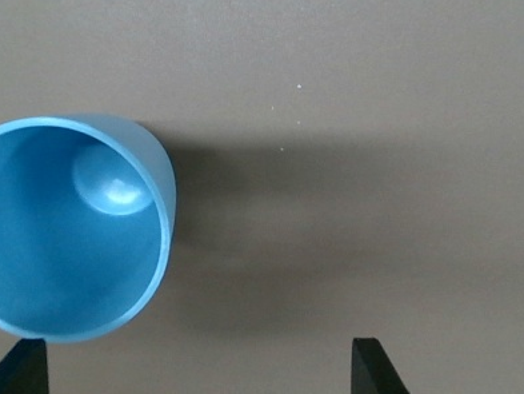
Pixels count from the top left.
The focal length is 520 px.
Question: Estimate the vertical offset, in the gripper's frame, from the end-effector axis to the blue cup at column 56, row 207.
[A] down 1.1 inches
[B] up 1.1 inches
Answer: [B] up 1.1 inches

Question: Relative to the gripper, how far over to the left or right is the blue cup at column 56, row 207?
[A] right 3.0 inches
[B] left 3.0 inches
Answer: [B] left 3.0 inches

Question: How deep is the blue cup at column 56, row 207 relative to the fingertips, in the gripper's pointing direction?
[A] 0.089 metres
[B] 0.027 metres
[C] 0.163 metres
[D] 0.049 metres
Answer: [A] 0.089 metres

